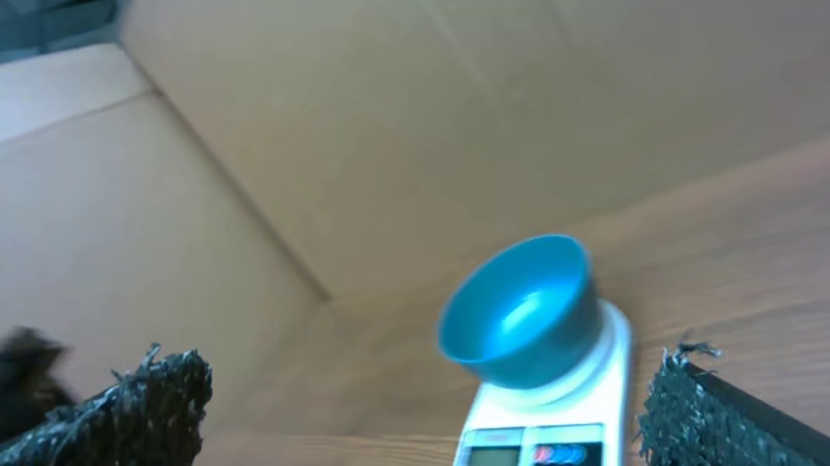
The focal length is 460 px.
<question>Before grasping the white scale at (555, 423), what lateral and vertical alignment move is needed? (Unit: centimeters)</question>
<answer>Right: 10.2cm, then down: 25.4cm</answer>
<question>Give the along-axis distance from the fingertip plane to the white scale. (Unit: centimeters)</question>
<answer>About 20.6cm</answer>
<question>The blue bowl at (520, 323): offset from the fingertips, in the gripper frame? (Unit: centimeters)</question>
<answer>Right: 9.1cm, then down: 24.6cm, then forward: 33.0cm</answer>
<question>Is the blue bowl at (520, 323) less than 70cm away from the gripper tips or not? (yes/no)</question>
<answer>Yes</answer>
